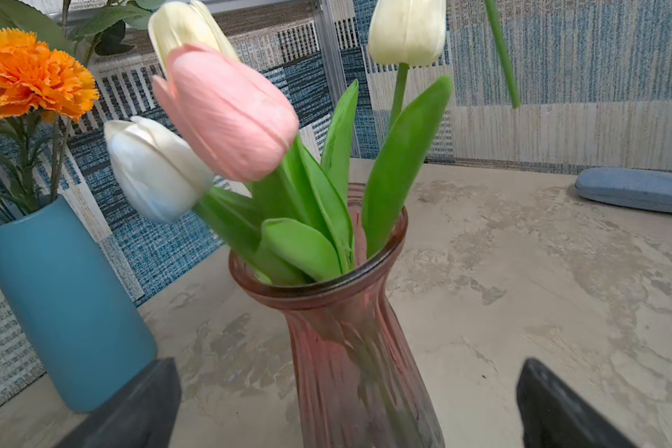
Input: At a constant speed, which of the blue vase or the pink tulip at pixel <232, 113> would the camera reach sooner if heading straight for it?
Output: The pink tulip.
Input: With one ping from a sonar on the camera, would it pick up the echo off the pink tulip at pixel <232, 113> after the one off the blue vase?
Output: No.
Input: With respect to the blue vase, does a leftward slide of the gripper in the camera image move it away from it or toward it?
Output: Toward it.
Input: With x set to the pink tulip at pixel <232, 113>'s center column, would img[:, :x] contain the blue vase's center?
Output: Yes.
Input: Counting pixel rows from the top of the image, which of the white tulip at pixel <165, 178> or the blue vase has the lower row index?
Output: The white tulip.
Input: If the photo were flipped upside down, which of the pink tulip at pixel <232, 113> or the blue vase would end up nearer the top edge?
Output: The blue vase.
